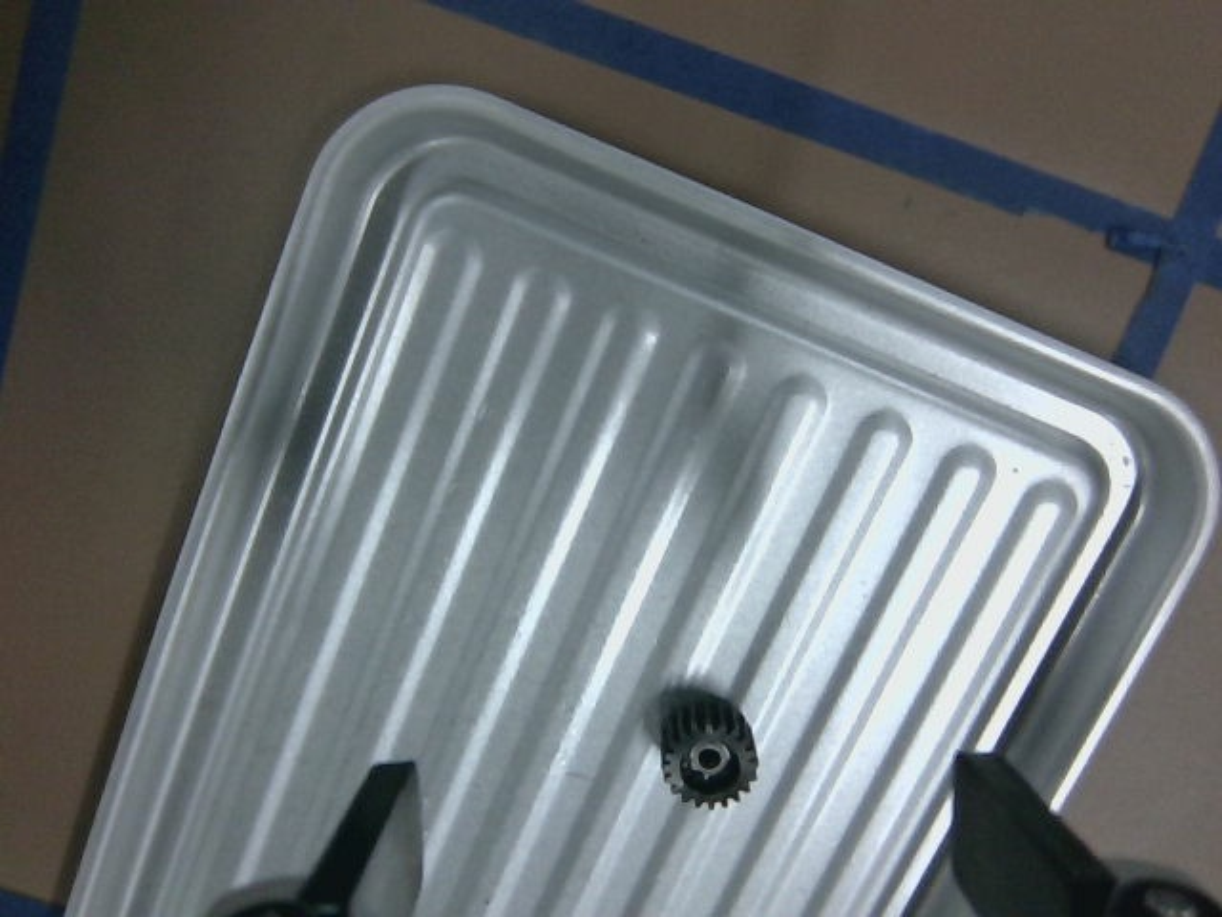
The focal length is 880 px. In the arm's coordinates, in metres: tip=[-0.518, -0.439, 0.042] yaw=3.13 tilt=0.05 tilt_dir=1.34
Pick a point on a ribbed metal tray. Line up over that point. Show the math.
Ribbed metal tray: at (587, 440)
Spot straight below the gripper: (670, 689)
Offset right in the image ≈ -0.018 m
Offset up in the image ≈ 0.059 m
Image right, in the arm's axes = (cos(yaw), sin(yaw)) = (cos(3.13), sin(3.13)) = (-1.000, 0.012)
Image up, in the arm's axes = (-sin(yaw), cos(yaw)) = (-0.012, -1.000)
Move = offset right × image right + offset up × image up = -0.018 × (-1.000, 0.012) + 0.059 × (-0.012, -1.000) = (0.017, -0.059) m
Goal = tip + move = (-0.518, -0.439) + (0.017, -0.059) = (-0.501, -0.498) m
Distance to move = √(0.017² + (-0.059)²) = 0.061 m
Lined up to begin with (within 0.02 m)? 0.061 ≥ 0.02, so no
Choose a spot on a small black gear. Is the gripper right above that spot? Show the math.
Small black gear: at (711, 763)
Spot straight below the gripper: (670, 689)
Offset right in the image ≈ 0.008 m
Offset up in the image ≈ -0.015 m
Image right, in the arm's axes = (cos(yaw), sin(yaw)) = (cos(3.13), sin(3.13)) = (-1.000, 0.012)
Image up, in the arm's axes = (-sin(yaw), cos(yaw)) = (-0.012, -1.000)
Move = offset right × image right + offset up × image up = 0.008 × (-1.000, 0.012) + (-0.015) × (-0.012, -1.000) = (-0.008, 0.015) m
Goal = tip + move = (-0.518, -0.439) + (-0.008, 0.015) = (-0.526, -0.424) m
Distance to move = √((-0.008)² + 0.015²) = 0.017 m
Lined up (within 0.02 m)? 0.017 < 0.02, so yes
